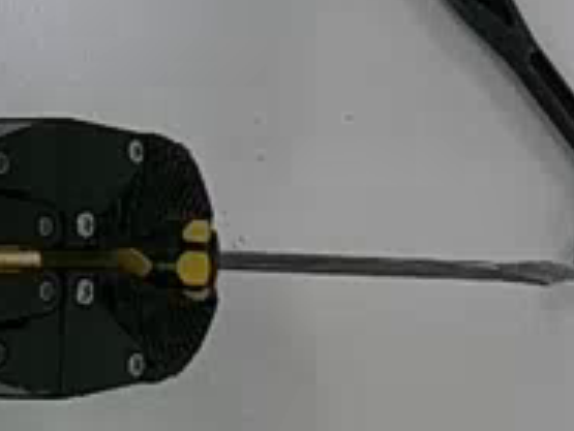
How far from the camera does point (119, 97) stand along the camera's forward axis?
0.847ft

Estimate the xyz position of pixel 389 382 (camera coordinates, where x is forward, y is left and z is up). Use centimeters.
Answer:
(26.0, -4.0, -6.6)

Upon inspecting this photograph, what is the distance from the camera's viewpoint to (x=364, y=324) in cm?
26.0

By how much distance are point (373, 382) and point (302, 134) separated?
0.327 feet

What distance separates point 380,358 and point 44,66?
15.9cm

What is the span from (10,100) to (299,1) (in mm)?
106

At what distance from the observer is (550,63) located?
25.1cm

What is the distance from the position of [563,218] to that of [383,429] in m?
0.114

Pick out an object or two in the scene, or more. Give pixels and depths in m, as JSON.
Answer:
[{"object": "hammer", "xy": [525, 60], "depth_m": 0.250}]

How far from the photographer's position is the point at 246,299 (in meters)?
0.259

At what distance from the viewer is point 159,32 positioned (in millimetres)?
259

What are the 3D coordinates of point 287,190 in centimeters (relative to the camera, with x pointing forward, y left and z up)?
(26.0, -0.1, 0.9)

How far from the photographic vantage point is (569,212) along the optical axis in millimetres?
265

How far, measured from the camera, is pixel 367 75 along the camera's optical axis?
0.262 m

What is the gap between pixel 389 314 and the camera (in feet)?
0.856
